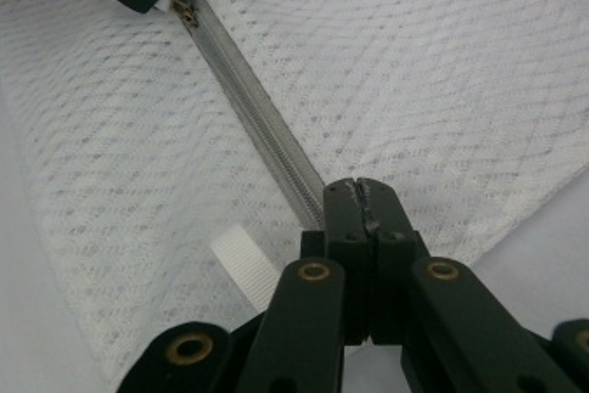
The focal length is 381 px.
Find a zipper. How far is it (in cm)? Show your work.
Position in the image: (256, 111)
Edge pixels: (237, 116), (268, 98)
Apparent size = sqrt((268 - 237)^2 + (116 - 98)^2) = 36 px
Physical size: about 1.3 cm
Distance from the camera = focal length * physical size / apparent size = 381 * 1.3 / 36 = 13.8 cm
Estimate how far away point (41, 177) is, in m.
0.135
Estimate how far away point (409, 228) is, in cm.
7.6
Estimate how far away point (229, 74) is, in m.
0.145
